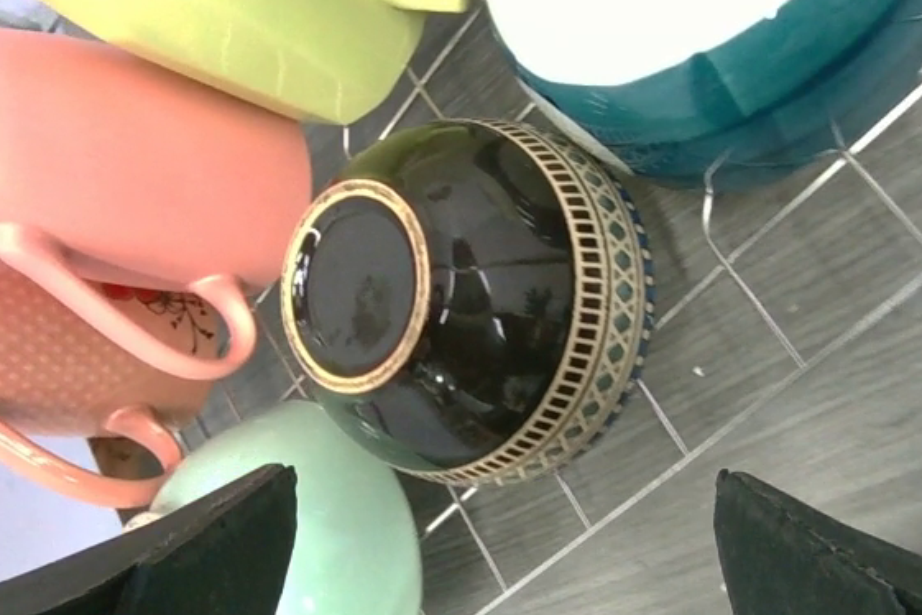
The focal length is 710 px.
Input: is the mug at <92, 166> on the gripper's right side
Output: no
Input: how far till the fingertips are even with the mug at <92, 166>
Give it in centimetres. Tell me briefly.
Output: About 10.3 cm, forward only.
Input: Tell me the sideways distance I'd have to cover to line up with the blue bowl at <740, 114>. Give it in centimetres. Tell me briefly.
Output: Estimate: 4.9 cm to the right.
Input: How far should I advance the hand so its fingertips are level with the blue bowl in centimetres? Tell me briefly.
Output: Roughly 5.5 cm ahead of the tips.
